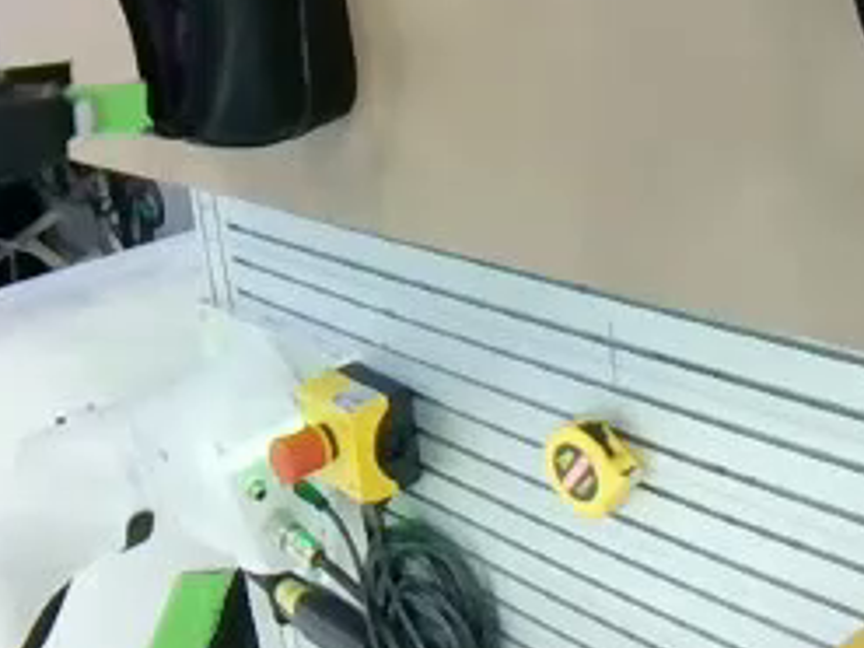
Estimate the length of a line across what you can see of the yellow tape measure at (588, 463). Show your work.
Real size ≈ 6.1 cm
Endpoints: (556, 430), (625, 500)
Apparent size = √((625 - 556)² + (500 - 430)²) = 98 px
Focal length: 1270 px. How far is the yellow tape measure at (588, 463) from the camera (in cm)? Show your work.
Distance = focal length × real size / apparent size = 1270 × 6.1 / 98 = 79.1 cm
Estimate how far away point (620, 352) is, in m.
0.745
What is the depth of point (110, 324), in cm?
211.3
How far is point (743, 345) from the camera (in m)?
0.671
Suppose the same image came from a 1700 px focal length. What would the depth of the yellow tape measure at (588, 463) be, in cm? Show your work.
Distance = focal length × real size / apparent size = 1700 × 6.1 / 98 = 105.8 cm
